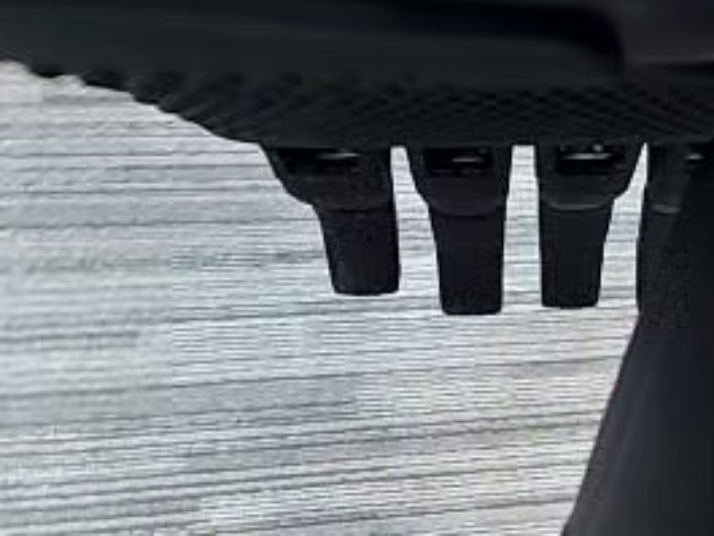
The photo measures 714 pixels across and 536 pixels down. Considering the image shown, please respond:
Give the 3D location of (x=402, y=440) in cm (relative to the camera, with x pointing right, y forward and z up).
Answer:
(3.6, 63.8, -13.1)

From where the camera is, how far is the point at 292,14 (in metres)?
0.059

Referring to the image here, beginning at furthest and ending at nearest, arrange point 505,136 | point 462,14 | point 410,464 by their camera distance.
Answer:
point 410,464 > point 505,136 > point 462,14

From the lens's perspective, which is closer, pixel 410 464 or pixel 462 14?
pixel 462 14

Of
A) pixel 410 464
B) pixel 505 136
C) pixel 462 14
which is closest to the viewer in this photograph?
pixel 462 14

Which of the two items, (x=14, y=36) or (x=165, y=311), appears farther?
(x=165, y=311)

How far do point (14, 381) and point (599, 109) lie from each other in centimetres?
65.0

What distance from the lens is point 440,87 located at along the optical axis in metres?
0.069

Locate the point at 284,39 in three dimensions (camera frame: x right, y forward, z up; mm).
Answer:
(-5, 62, 17)

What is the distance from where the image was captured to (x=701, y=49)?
59mm

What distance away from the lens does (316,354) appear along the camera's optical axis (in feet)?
2.154

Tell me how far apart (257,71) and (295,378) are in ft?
1.946

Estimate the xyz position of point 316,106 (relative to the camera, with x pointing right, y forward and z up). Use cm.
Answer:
(-0.4, 7.8, 1.5)

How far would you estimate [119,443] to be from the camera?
64.9 cm

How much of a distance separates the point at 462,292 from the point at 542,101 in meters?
0.104

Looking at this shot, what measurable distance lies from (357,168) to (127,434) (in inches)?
22.23

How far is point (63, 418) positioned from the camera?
655 mm

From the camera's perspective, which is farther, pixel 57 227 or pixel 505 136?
pixel 57 227

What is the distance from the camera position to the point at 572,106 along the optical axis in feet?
0.240

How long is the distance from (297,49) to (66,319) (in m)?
0.642

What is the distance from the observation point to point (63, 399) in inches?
25.92

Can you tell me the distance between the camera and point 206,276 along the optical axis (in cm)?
67.4
